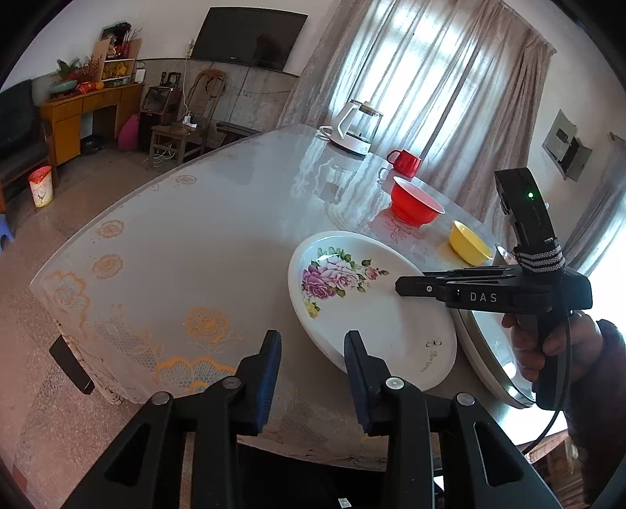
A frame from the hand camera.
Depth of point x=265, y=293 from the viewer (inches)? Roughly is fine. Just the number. 7
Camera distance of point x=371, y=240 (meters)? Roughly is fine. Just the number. 0.23
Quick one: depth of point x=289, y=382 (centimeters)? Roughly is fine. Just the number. 13
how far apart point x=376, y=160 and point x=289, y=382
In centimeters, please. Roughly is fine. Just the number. 83
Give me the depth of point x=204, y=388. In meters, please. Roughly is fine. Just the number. 0.11
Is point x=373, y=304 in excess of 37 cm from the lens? Nope
